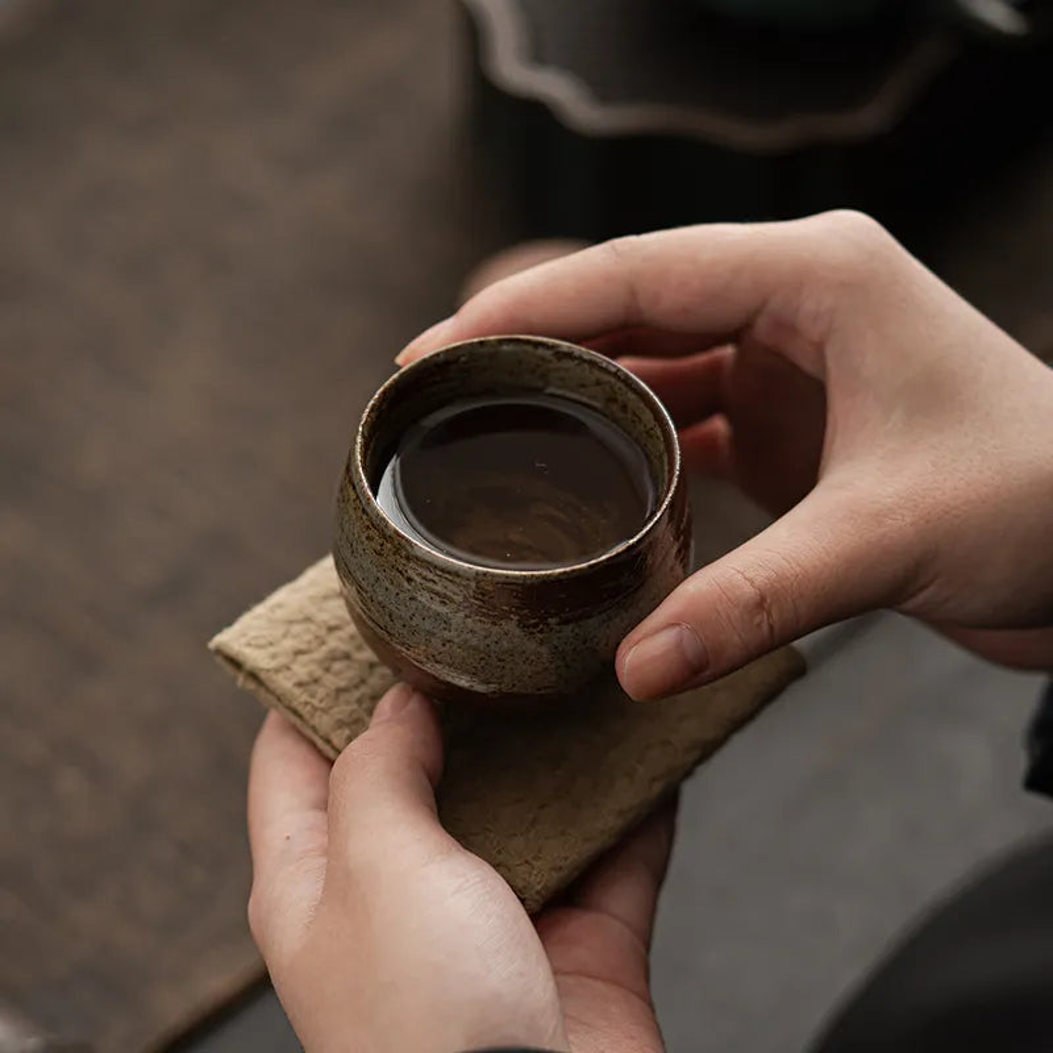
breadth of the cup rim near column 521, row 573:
61 millimetres
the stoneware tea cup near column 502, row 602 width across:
71 millimetres
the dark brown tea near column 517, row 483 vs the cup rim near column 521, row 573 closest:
the cup rim
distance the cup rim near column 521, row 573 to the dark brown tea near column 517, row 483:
60 millimetres
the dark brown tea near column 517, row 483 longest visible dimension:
56 millimetres
